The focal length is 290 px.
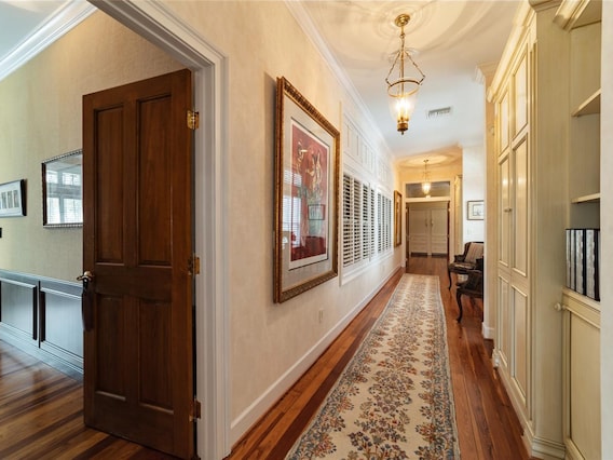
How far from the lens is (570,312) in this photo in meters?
1.51

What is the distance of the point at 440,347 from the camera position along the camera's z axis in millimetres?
3043

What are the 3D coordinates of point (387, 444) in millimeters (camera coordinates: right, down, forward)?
(472, 1247, 1669)

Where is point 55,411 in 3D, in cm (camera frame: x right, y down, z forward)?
(-174, 126, 195)

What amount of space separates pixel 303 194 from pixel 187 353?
1.45 meters

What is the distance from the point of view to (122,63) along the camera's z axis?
2000mm

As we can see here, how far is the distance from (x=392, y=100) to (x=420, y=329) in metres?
2.66

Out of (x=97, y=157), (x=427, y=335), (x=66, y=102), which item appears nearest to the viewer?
(x=97, y=157)

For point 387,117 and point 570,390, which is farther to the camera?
point 387,117

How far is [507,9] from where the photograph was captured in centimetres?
233

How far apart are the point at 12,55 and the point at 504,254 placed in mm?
4949

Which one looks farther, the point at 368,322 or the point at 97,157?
the point at 368,322

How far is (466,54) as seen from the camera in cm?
296

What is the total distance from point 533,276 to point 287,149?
5.70 ft

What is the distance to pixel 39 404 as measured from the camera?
79.9 inches

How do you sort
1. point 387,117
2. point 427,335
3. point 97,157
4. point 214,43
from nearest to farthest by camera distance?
point 214,43, point 97,157, point 427,335, point 387,117

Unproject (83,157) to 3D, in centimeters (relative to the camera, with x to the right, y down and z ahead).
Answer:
(-142, -46, 179)

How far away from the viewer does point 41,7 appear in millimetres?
2231

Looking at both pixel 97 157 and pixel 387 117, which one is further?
pixel 387 117

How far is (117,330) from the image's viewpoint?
1708 mm

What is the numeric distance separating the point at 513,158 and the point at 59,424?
3577 millimetres

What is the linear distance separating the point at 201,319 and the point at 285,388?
1085 millimetres

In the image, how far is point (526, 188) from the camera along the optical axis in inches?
69.3
